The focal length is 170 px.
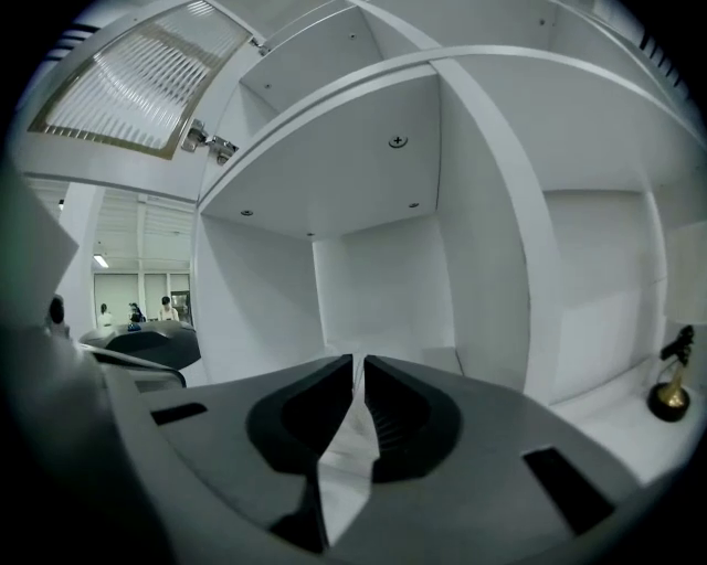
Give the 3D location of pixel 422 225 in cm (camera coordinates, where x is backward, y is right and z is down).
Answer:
(-28.0, 12.0, -9.6)

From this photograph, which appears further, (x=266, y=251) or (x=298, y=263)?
(x=298, y=263)

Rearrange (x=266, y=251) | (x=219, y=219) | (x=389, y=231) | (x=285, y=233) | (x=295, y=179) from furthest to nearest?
(x=389, y=231) > (x=285, y=233) > (x=266, y=251) > (x=219, y=219) > (x=295, y=179)

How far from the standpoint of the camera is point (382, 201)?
20.7 centimetres

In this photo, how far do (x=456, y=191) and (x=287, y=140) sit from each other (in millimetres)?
133

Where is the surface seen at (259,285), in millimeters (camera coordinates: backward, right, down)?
(-226, -142, 10)

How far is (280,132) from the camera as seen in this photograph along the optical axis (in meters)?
0.091

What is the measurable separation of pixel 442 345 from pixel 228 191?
1.243 feet

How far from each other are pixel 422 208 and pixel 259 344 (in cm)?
31.9

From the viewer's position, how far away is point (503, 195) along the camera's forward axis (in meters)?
0.051

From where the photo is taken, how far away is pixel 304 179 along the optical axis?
0.461ft

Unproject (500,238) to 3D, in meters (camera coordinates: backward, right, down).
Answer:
(-0.062, 0.067, -0.019)

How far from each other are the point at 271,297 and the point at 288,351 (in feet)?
0.323

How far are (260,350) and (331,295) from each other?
0.619 ft

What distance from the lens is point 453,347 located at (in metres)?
0.258

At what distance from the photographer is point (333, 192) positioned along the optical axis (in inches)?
6.79

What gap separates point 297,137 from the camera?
9.1 centimetres

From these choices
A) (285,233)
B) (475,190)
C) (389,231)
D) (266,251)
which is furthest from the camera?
(389,231)

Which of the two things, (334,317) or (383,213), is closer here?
(383,213)

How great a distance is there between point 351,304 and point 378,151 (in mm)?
280

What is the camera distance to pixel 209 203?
0.455 ft

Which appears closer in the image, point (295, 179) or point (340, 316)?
point (295, 179)

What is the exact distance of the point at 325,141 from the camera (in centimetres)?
10.0
